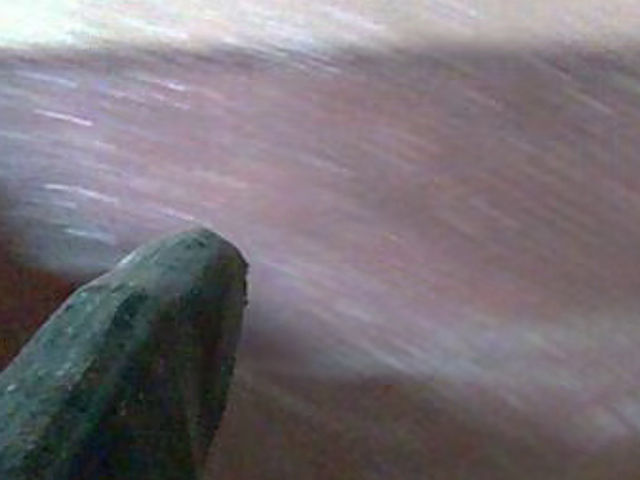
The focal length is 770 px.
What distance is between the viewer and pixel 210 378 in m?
0.090

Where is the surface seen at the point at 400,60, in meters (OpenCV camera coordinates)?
(0.036, -0.080, 0.339)

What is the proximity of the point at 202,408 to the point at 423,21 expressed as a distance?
0.269 meters

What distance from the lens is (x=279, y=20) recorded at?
340 mm

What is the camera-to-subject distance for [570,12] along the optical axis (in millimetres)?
306

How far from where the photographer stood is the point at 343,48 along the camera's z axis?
342 mm

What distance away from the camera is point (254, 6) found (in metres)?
0.338

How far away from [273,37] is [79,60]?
96 mm

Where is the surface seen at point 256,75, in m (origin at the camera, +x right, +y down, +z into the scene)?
(-0.029, -0.076, 0.361)

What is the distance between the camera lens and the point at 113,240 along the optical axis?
45.0cm

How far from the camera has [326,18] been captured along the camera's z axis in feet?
1.099

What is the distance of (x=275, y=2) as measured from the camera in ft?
1.099

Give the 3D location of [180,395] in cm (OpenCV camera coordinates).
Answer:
(-1.4, 1.5, 8.0)

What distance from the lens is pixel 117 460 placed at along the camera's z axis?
0.068 meters
